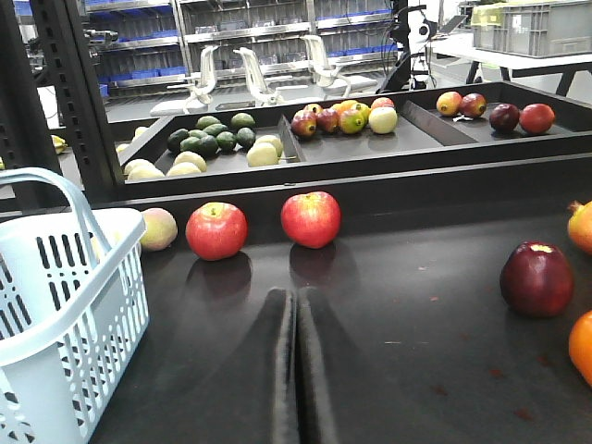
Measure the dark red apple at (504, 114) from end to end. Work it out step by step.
True size ≈ 7.5 cm
Edge pixels: (504, 104), (504, 132)
Size in pixels = 132 − 104 = 28 px
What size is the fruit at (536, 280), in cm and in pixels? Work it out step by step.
True size ≈ 8.4 cm
Edge pixels: (536, 241), (536, 316)
Size in pixels = 316 − 241 = 75 px
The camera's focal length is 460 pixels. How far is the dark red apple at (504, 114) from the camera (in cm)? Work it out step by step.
Depth = focal length × true size / size in pixels = 460 × 7.5 / 28 = 123.2 cm
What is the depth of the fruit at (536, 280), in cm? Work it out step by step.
Depth = focal length × true size / size in pixels = 460 × 8.4 / 75 = 51.5 cm
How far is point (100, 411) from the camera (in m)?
0.45
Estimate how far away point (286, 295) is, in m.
0.11
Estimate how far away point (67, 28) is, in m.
0.77
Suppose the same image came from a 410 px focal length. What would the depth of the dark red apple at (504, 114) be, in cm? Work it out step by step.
Depth = focal length × true size / size in pixels = 410 × 7.5 / 28 = 109.8 cm
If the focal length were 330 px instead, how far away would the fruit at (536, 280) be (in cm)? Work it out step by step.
Depth = focal length × true size / size in pixels = 330 × 8.4 / 75 = 37.0 cm
